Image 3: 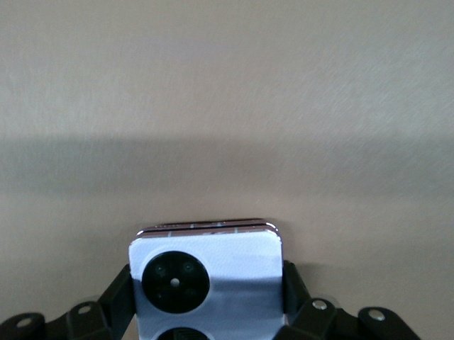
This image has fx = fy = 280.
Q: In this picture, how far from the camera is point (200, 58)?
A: roughly 13.6 cm
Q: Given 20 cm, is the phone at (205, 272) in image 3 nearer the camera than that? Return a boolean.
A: true
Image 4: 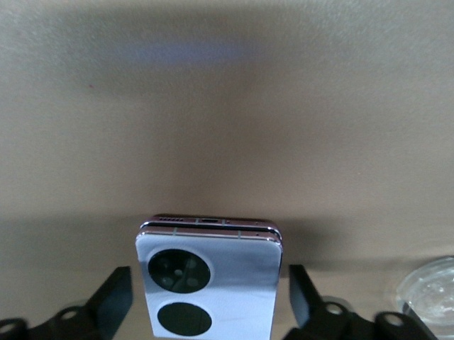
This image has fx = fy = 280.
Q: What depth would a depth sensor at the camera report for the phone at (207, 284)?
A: roughly 14.8 cm
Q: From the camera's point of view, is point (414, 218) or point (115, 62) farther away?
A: point (414, 218)
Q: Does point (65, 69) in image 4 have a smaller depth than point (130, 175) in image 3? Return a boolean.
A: true
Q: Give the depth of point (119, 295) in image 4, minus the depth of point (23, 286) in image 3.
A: -2.3 cm
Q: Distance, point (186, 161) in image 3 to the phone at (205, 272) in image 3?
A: roughly 5.6 cm
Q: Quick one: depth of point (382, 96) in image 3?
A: roughly 13.3 cm
